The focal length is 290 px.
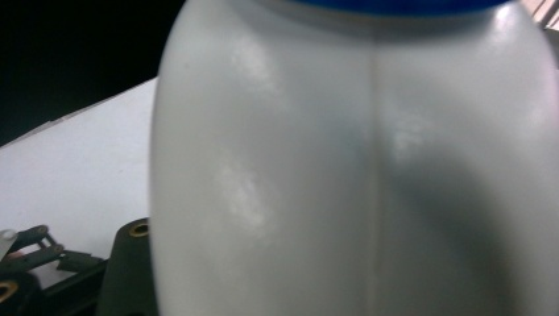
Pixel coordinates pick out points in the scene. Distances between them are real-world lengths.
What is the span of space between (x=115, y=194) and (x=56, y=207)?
0.218 ft

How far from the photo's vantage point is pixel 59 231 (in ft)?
1.04

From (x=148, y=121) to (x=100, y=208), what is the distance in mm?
151

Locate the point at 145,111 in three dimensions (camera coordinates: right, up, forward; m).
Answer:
(-0.209, 0.073, 0.448)

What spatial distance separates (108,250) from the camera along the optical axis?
0.995 ft

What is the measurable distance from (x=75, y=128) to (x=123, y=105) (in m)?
0.07

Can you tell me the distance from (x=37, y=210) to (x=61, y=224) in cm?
4.2

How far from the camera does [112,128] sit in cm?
42.3

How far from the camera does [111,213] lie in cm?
33.2

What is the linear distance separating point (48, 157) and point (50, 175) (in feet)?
0.12

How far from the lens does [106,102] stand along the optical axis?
46.1 cm

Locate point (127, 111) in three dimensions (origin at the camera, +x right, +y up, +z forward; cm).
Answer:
(-23.8, 7.3, 44.8)

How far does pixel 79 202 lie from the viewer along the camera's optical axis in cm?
34.2

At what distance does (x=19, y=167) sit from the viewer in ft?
1.23

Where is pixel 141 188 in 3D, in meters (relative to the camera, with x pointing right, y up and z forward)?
(-0.170, -0.039, 0.354)

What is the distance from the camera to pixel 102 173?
14.56 inches

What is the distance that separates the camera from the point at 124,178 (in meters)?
0.36
